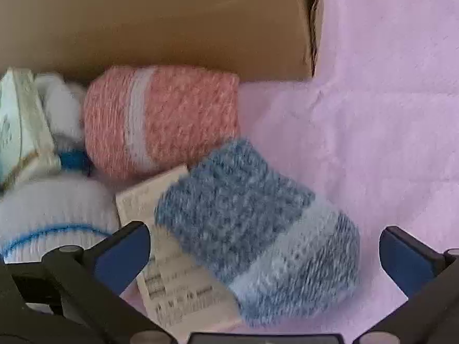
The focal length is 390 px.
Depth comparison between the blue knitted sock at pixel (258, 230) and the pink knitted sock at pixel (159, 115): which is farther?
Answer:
the pink knitted sock
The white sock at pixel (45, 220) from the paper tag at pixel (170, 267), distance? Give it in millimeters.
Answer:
approximately 60 mm
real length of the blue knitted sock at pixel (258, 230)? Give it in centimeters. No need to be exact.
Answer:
approximately 8 cm
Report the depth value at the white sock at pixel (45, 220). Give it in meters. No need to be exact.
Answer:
approximately 0.15 m
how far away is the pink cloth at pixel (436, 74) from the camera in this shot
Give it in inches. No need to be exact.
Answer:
approximately 8 in
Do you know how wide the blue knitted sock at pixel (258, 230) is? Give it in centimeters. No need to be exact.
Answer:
approximately 5 cm
